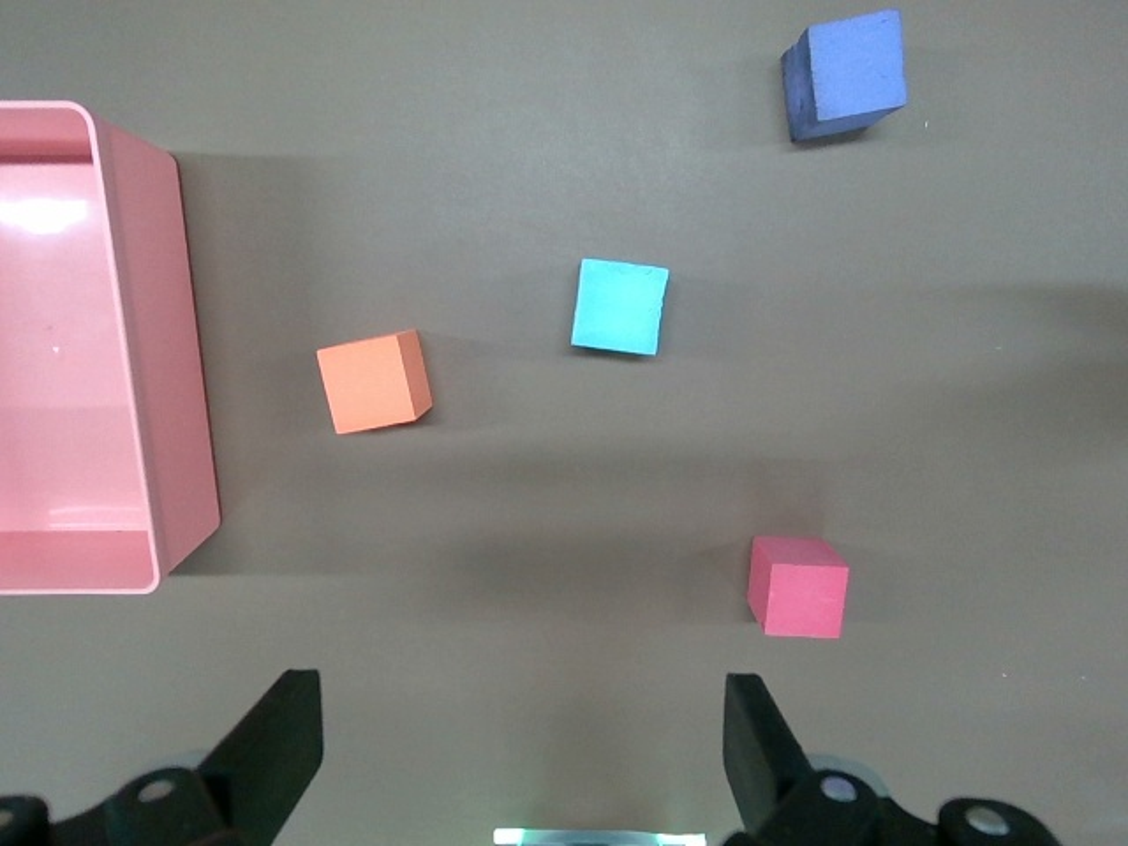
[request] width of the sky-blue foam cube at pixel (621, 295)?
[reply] Looks like 5.9 centimetres.
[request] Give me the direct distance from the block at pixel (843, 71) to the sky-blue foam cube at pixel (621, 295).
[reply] It comes to 20.1 centimetres.
